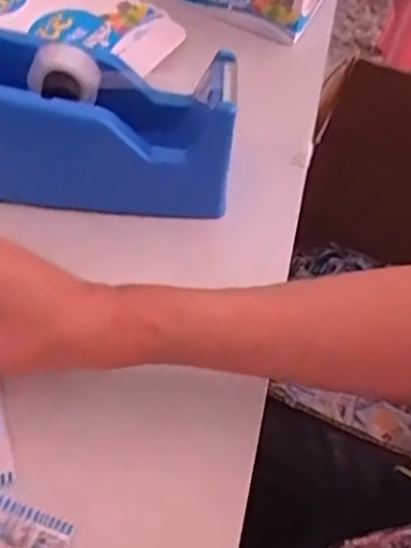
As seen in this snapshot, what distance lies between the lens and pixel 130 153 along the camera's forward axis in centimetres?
44.5

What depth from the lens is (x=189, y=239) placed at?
53.7cm

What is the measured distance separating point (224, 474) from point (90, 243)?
223mm

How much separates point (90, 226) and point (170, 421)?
191 millimetres

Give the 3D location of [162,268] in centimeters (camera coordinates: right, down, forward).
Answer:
(-3.5, -0.4, 54.2)

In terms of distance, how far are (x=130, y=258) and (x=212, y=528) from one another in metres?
0.23

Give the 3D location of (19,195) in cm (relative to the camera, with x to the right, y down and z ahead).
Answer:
(-12.8, -5.3, 46.3)

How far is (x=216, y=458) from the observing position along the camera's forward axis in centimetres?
39.4

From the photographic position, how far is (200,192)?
1.541 feet

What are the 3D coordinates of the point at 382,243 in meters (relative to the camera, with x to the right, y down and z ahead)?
(0.302, -0.050, 1.183)

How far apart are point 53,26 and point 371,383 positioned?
1.289ft

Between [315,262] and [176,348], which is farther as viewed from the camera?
[315,262]

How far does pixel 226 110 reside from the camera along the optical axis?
42.2cm

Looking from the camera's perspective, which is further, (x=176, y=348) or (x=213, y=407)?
(x=213, y=407)

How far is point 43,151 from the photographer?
43.8 centimetres

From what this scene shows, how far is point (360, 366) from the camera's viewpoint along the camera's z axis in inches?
13.76

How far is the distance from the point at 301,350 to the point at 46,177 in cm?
21.3

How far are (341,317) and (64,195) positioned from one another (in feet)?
0.71

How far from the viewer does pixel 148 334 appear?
34.6 cm

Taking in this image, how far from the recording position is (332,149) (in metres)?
1.07

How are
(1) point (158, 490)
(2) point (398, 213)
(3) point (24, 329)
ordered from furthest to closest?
(2) point (398, 213) > (1) point (158, 490) > (3) point (24, 329)

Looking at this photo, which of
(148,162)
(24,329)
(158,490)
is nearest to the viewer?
(24,329)

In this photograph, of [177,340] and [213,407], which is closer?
[177,340]
